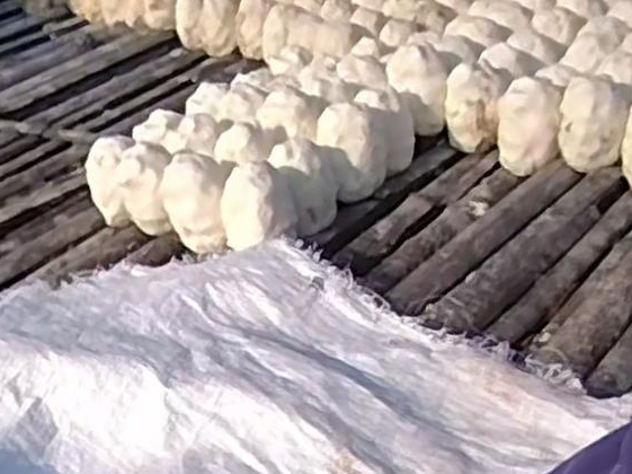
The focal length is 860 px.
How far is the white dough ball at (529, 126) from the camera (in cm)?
106.2
